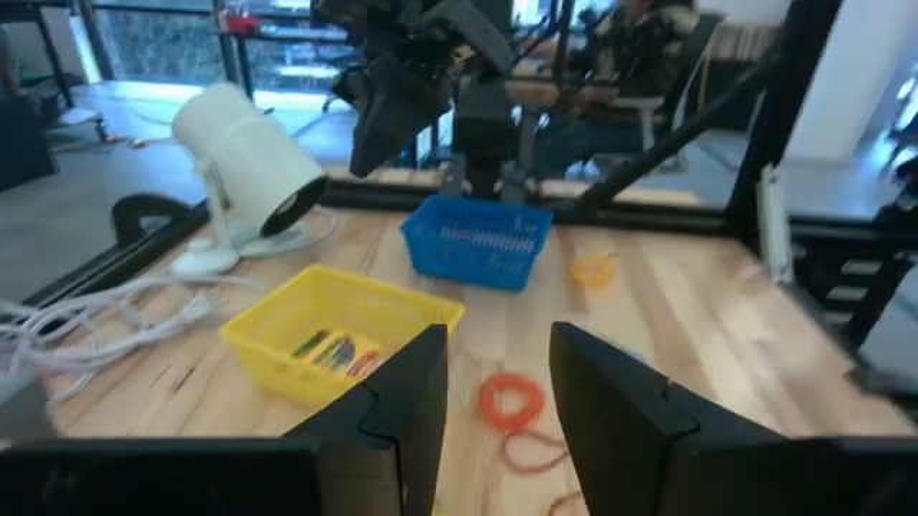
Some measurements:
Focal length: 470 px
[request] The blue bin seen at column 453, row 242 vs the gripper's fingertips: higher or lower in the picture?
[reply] Higher.
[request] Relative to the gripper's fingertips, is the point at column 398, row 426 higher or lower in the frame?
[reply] Lower.
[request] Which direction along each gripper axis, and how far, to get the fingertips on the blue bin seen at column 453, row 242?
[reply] Left: 2.0 centimetres / down: 9.1 centimetres / forward: 36.7 centimetres.
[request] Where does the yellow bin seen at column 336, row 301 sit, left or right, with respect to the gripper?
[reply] Left.
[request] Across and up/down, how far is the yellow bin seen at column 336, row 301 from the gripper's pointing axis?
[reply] Left: 12.4 centimetres / down: 12.1 centimetres.
